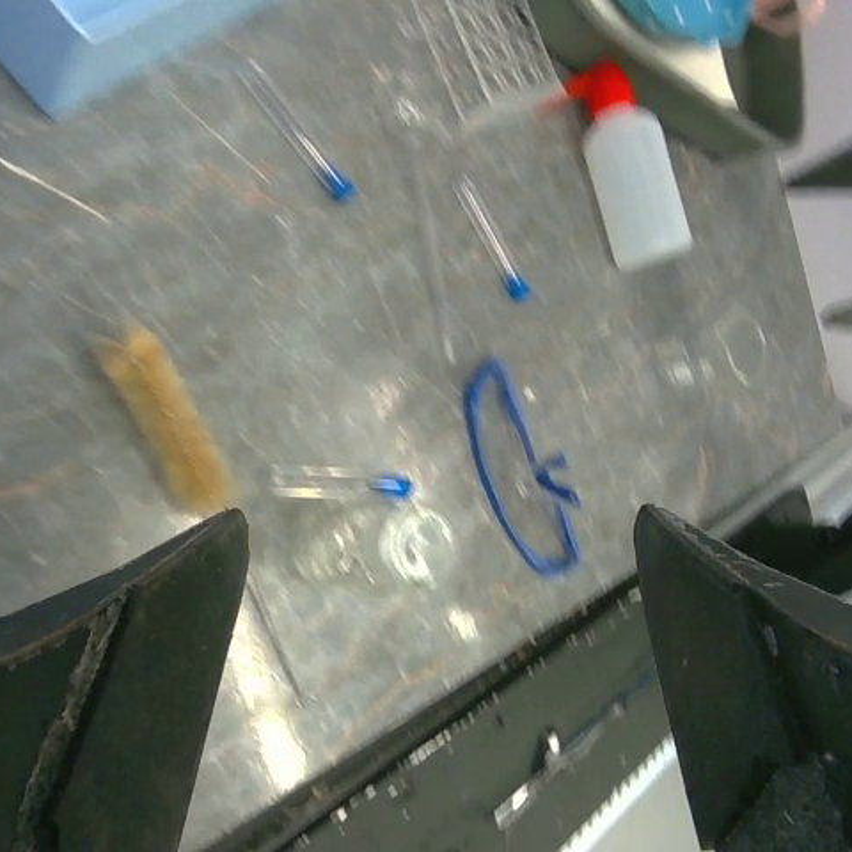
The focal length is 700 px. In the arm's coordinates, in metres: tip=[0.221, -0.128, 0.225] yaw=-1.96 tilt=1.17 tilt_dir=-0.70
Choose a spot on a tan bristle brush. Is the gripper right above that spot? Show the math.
Tan bristle brush: pixel (139, 364)
Spot straight below the gripper: (166, 540)
Offset right in the image ≈ -0.022 m
Offset up in the image ≈ 0.075 m
Image right, in the arm's axes = (cos(yaw), sin(yaw)) = (cos(-1.96), sin(-1.96)) = (-0.379, -0.925)
Image up, in the arm's axes = (-sin(yaw), cos(yaw)) = (0.925, -0.379)
Move = offset right × image right + offset up × image up = -0.022 × (-0.379, -0.925) + 0.075 × (0.925, -0.379) = (0.078, -0.008) m
New position = tip + move = (0.221, -0.128) + (0.078, -0.008) = (0.299, -0.136) m
Length of the move = √(0.078² + (-0.008)²) = 0.078 m
Lined up (within 0.02 m)? 0.078 ≥ 0.02, so no
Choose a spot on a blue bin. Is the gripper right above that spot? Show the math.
Blue bin: pixel (68, 52)
Spot straight below the gripper: (166, 540)
Offset right in the image ≈ -0.067 m
Offset up in the image ≈ 0.183 m
Image right, in the arm's axes = (cos(yaw), sin(yaw)) = (cos(-1.96), sin(-1.96)) = (-0.379, -0.925)
Image up, in the arm's axes = (-sin(yaw), cos(yaw)) = (0.925, -0.379)
Move = offset right × image right + offset up × image up = -0.067 × (-0.379, -0.925) + 0.183 × (0.925, -0.379) = (0.195, -0.007) m
New position = tip + move = (0.221, -0.128) + (0.195, -0.007) = (0.416, -0.135) m
Length of the move = √(0.195² + (-0.007)²) = 0.195 m
Lined up (within 0.02 m)? 0.195 ≥ 0.02, so no
